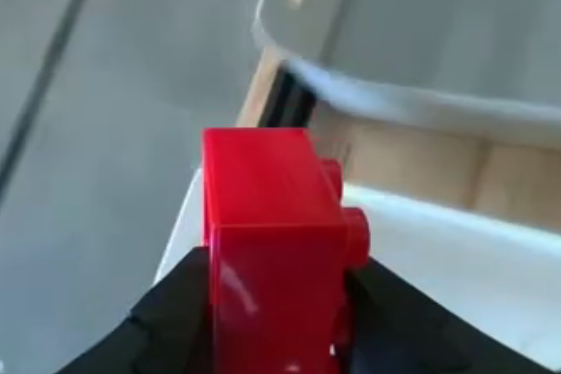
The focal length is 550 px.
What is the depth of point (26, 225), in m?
1.412
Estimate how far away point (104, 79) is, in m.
1.434
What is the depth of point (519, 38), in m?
0.265
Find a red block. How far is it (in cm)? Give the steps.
Location: (271, 277)
Opposite edges: (210, 305), (346, 302)
Size in the image = √((346 − 210)² + (305 − 302)²) = 136 px
Physical size ≈ 2.1 cm
Depth = focal length × physical size ÷ size in the image = 550 × 2.1 ÷ 136 = 8.5 cm
